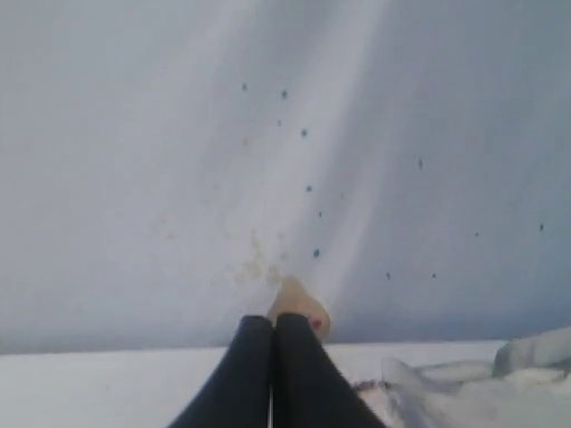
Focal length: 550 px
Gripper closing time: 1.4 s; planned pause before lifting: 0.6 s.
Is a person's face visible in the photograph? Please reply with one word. No
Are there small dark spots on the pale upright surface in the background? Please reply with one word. Yes
what's the real distance the point at (x=537, y=406) to point (x=118, y=99)
Report lengths in cm. Just the number. 63.7
Looking at this photo, is the point at (x=537, y=406) or point (x=243, y=15) farther from where the picture was taken? point (x=243, y=15)
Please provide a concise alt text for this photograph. A dark gripper is positioned before a pale, speckled backdrop, with a tan object and crumpled whitish material nearby.
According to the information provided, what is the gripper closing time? The gripper closing time is 1.4 s.
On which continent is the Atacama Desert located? The Atacama Desert is located in South America.
